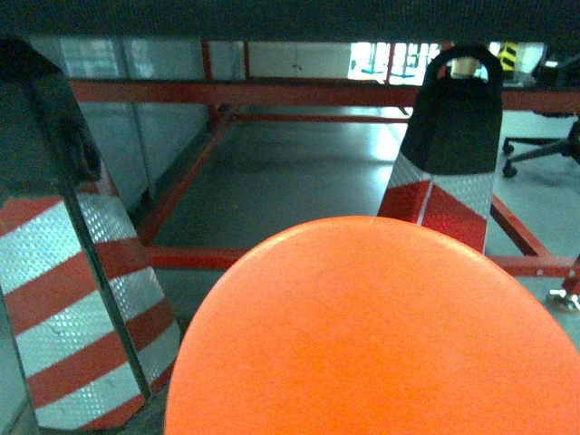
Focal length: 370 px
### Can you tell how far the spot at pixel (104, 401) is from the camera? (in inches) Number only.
22.9

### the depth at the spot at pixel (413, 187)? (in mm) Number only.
511

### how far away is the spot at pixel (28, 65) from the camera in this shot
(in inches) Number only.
15.9

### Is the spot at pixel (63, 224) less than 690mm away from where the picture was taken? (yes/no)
Yes

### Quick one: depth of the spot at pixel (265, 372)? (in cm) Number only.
6.3

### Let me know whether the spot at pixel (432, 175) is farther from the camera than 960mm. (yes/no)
No

